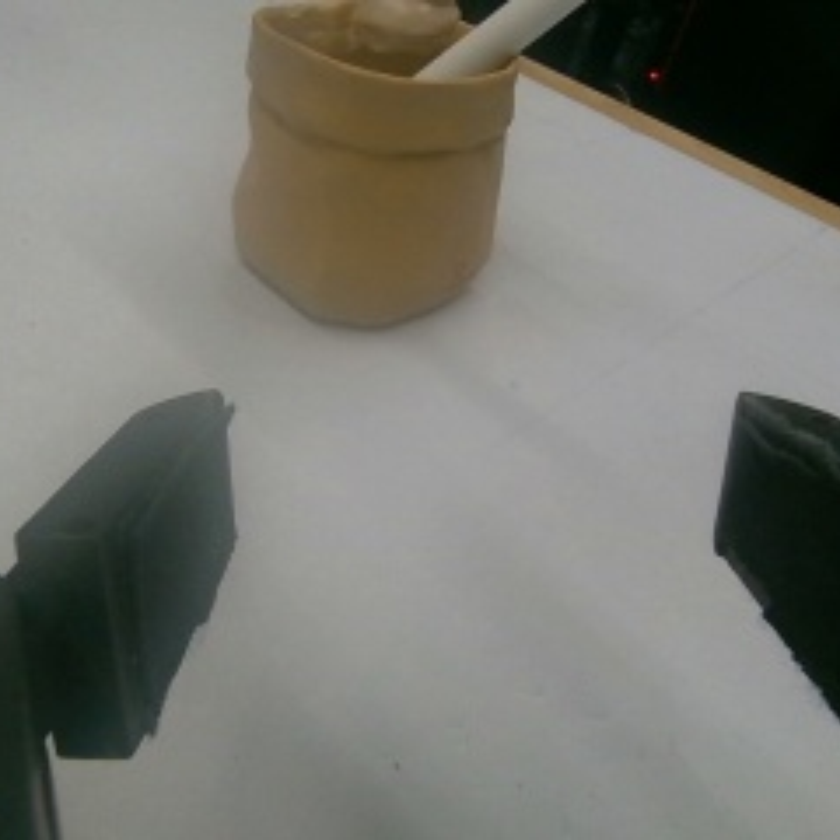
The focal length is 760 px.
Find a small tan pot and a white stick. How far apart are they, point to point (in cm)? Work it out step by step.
Small tan pot: at (372, 169), depth: about 20.2 cm
White stick: at (474, 43), depth: about 20.9 cm
Gap across the image: about 4.7 cm
Depth gap = 20.9 - 20.2 = 0.7 cm
Straight-line distance = sqrt(gap across the image^2 + depth gap^2) = sqrt(4.7^2 + 0.7^2) = 4.8 cm
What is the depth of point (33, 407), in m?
0.19
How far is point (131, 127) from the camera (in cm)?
30.8
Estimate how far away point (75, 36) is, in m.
0.37
